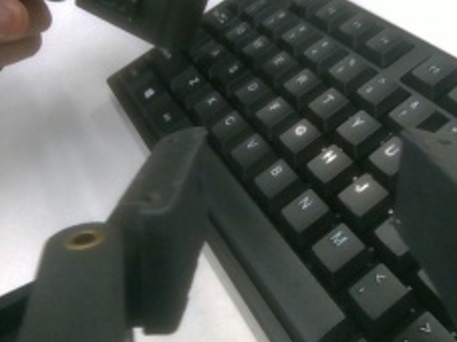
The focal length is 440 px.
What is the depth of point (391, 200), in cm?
15.3
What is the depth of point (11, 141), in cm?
26.2
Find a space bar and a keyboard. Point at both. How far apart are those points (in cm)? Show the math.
Space bar: pixel (309, 314), depth: about 13.6 cm
Keyboard: pixel (307, 81), depth: about 19.8 cm
Difference in the image plane: about 8.0 cm
Depth difference = 19.8 - 13.6 = 6.2 cm
Straight-line distance = sqrt(difference in the image plane^2 + depth difference^2) = sqrt(8.0^2 + 6.2^2) = 10.1 cm
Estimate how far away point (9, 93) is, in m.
0.295
